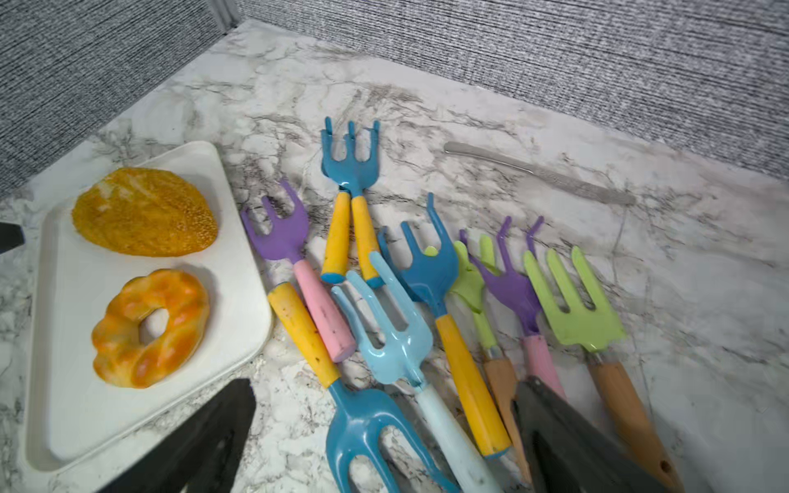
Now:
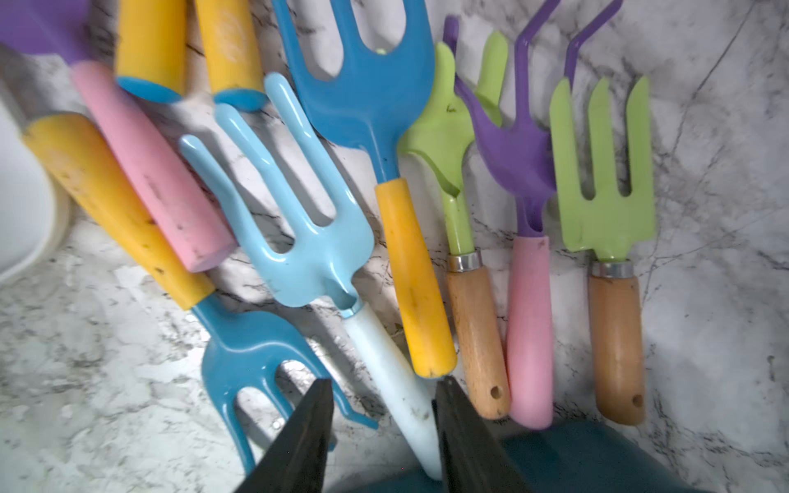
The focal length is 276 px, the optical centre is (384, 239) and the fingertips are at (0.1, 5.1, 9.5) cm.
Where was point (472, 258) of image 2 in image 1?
[497, 351]
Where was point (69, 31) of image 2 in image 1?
[296, 249]
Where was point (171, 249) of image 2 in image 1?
[325, 347]
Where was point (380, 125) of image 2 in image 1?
[434, 286]
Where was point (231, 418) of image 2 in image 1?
[344, 483]
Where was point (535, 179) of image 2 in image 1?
[526, 303]
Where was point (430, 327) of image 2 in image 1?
[483, 408]
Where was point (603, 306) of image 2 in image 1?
[603, 384]
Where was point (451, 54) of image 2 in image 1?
[464, 245]
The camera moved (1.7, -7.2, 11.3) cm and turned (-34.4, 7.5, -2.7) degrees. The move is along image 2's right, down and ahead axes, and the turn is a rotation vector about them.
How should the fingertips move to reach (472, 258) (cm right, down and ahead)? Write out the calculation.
Same point in image 1: (497, 351)
Lens distortion: small, but non-square pixels can throw off triangulation
Depth ≈ 15.3 cm
Right of the camera = (x - centre x) × depth / focal length = (472 - 384) × 15.3 / 276 = 4.9 cm
Down from the camera = (y - centre y) × depth / focal length = (258 - 239) × 15.3 / 276 = 1.1 cm
From the fingertips = (right, down, depth) - fingertips = (4.9, 1.1, 15.3) - (0.1, 5.1, 9.5) = (4.8, -4.0, 5.8) cm
Between the fingers? no
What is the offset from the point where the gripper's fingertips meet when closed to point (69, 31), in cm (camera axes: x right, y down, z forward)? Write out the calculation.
Same point in image 1: (296, 249)
Lens distortion: small
With the camera's turn undone = (296, 249) rotated by (34.4, -7.5, 2.7) degrees = (235, 52)
Parallax in x = 235 - 69 = 166 px
Pixels from centre = 235 - 384 = -149 px
Depth = (focal length × move right - pixels from centre × move ahead) / parallax = (276 × 1.7 - (-149) × 11.3) / 166 = (469.2 - (-1683.7)) / 166 = 2152.9 / 166 = 13.0 cm
Right of the camera ≈ -14.9 cm
Down from the camera ≈ -9.2 cm
From the fingertips = (right, down, depth) - fingertips = (-14.9, -9.2, 13.0) - (0.1, 5.1, 9.5) = (-15.0, -14.3, 3.5) cm
Between the fingers? no
